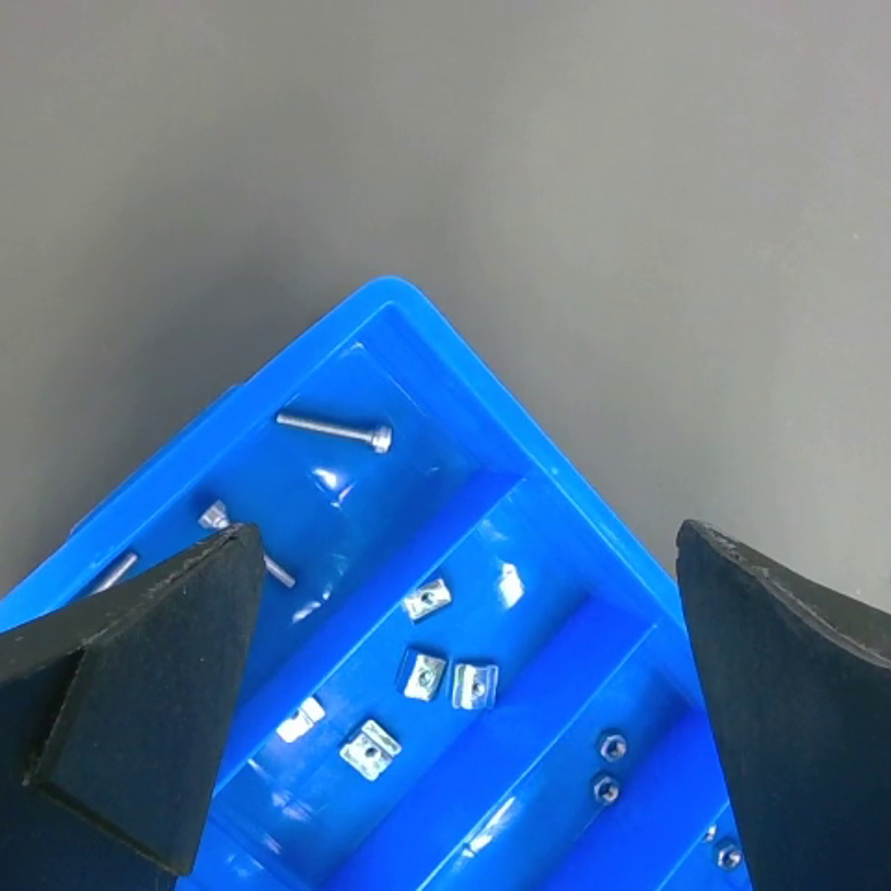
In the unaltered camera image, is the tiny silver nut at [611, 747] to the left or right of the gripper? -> Right.
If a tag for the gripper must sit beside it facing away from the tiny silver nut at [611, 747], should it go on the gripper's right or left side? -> Left.
